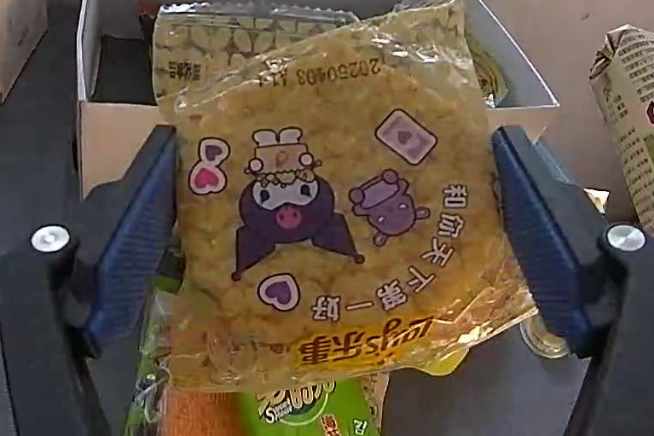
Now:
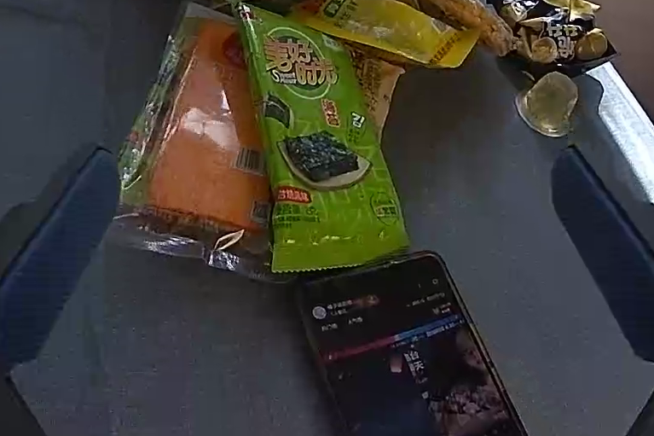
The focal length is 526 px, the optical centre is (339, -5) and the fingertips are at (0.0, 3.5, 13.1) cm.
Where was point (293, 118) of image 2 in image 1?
out of view
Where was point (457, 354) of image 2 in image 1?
out of view
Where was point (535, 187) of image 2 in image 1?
[544, 418]
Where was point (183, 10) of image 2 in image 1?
[151, 306]
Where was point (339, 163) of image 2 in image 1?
out of view
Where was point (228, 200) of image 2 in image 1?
out of view
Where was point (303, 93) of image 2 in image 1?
[301, 419]
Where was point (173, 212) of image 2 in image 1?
out of view
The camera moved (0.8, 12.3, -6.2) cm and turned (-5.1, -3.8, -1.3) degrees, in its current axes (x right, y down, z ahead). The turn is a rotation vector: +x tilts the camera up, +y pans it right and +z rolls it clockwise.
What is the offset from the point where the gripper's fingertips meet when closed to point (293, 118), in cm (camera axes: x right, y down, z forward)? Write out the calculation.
In image 1: out of view, so can't triangulate
Depth by eye ≈ 23.5 cm
Right of the camera = (x − centre x) × depth ÷ focal length = (293 − 339) × 23.5 ÷ 526 = -2.1 cm
Down from the camera = (y − centre y) × depth ÷ focal length = (118 − (-5)) × 23.5 ÷ 526 = 5.5 cm
Offset = (right, down, depth) − fingertips = (-2.1, 5.5, 23.5) − (0.0, 3.5, 13.1) = (-2.1, 2.0, 10.4) cm
Between the fingers? no
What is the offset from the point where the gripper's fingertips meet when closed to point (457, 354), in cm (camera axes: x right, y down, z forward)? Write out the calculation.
In image 1: out of view, so can't triangulate
Depth by eye ≈ 18.9 cm
Right of the camera ≈ 5.2 cm
Down from the camera ≈ 15.9 cm
Offset = (right, down, depth) − fingertips = (5.2, 15.9, 18.9) − (0.0, 3.5, 13.1) = (5.2, 12.4, 5.8) cm
Between the fingers? no
